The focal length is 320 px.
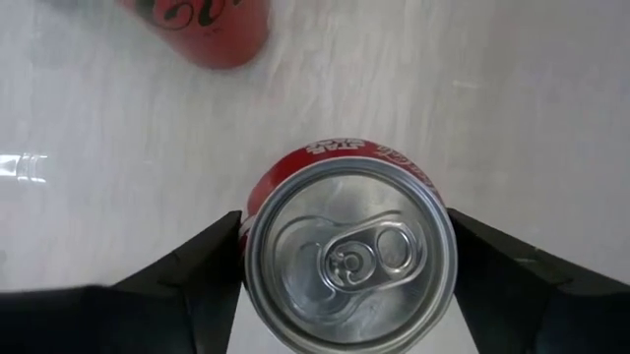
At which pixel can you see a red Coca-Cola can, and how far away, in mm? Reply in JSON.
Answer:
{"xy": [350, 250], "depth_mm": 83}

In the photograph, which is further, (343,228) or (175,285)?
(343,228)

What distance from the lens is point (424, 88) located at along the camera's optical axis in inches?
8.02

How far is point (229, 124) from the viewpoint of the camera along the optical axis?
0.202 meters

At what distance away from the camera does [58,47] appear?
197mm

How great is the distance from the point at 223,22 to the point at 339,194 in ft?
0.328

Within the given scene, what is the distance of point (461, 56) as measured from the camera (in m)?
0.204

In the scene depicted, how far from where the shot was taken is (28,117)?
198 millimetres

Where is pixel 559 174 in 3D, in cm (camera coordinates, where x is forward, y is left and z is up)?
(20.9, -16.4, 0.1)

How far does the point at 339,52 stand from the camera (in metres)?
0.201

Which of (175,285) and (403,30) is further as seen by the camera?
(403,30)

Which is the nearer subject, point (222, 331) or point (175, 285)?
point (175, 285)

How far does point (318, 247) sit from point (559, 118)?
0.212 m

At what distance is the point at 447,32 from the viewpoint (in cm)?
20.3

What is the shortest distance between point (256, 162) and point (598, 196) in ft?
0.749

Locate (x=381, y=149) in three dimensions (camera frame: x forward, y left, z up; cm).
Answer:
(9.0, -1.9, 0.7)

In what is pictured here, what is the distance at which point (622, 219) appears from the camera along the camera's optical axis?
0.693 ft
